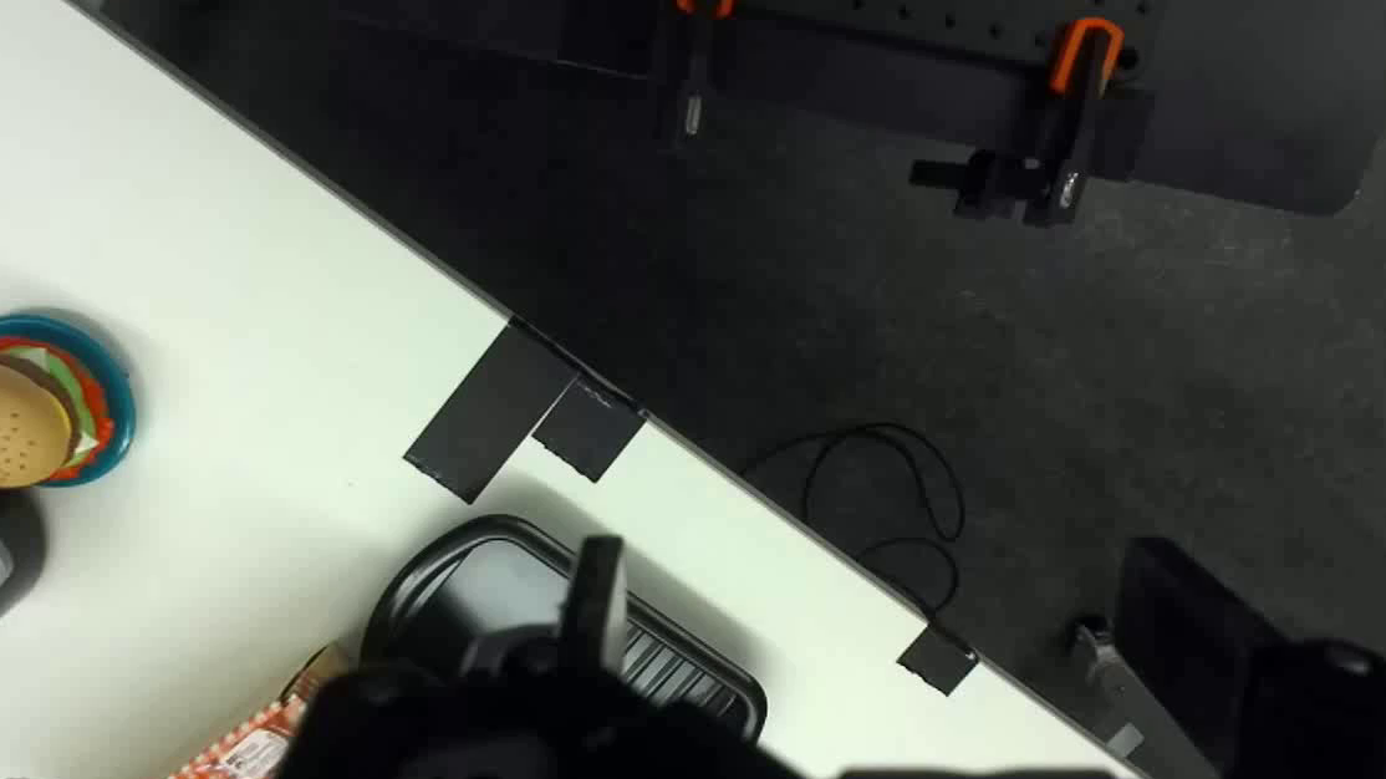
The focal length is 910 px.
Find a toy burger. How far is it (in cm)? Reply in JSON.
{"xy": [25, 415], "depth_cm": 46.0}
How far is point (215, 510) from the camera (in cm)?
55.0
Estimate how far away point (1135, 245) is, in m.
1.378
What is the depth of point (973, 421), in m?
1.473
